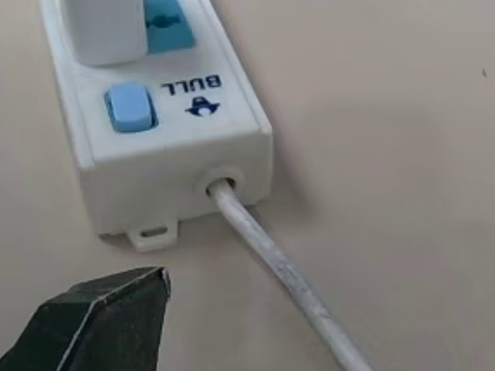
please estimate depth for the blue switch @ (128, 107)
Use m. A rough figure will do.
0.19 m.

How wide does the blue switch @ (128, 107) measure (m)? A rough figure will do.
0.01 m.

